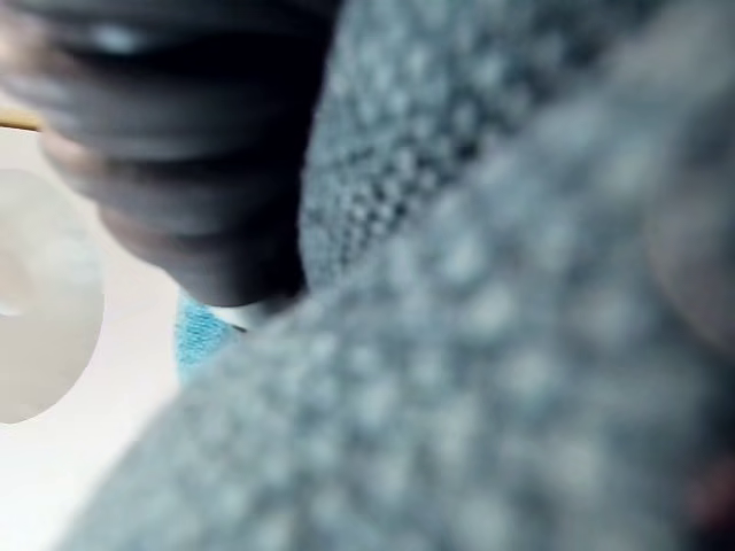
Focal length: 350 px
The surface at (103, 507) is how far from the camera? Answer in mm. 65 mm
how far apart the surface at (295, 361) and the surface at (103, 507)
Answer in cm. 4.6 cm
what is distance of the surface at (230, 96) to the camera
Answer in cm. 5.3 cm
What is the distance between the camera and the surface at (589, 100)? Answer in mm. 47 mm
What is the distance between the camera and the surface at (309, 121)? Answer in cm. 6.3 cm
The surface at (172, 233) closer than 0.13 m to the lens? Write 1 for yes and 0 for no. 1
